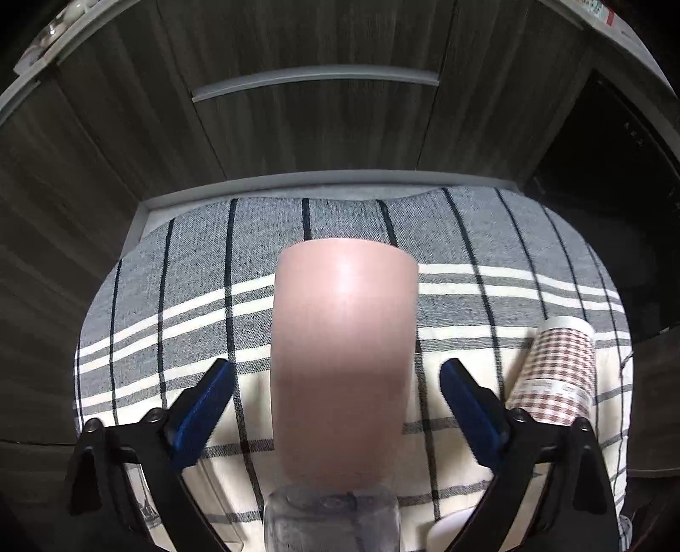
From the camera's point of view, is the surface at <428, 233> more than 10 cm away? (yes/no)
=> Yes
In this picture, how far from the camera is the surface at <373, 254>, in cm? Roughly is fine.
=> 10 cm
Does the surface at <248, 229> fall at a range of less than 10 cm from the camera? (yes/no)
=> No
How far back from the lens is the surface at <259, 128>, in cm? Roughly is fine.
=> 56 cm
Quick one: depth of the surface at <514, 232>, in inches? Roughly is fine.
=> 7 in
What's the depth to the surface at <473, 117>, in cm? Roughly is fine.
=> 51 cm
